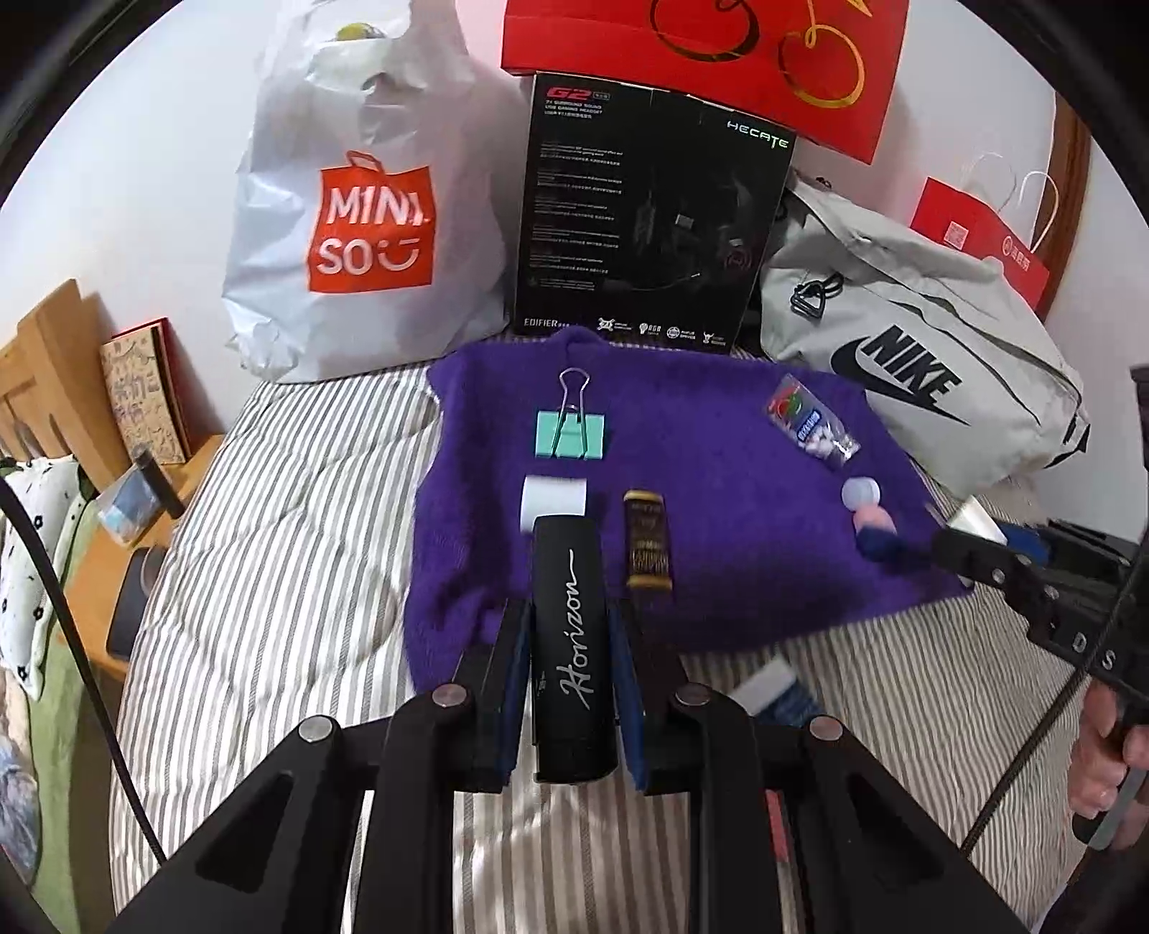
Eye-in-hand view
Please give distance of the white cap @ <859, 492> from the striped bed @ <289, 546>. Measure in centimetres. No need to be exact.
about 36 cm
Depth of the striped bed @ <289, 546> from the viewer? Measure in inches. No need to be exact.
about 8 in
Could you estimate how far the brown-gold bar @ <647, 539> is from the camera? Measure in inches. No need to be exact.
about 9 in
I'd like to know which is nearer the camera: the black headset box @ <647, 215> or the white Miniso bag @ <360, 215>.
the white Miniso bag
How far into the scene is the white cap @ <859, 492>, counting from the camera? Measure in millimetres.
about 256 mm
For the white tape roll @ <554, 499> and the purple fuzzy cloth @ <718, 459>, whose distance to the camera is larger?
the purple fuzzy cloth
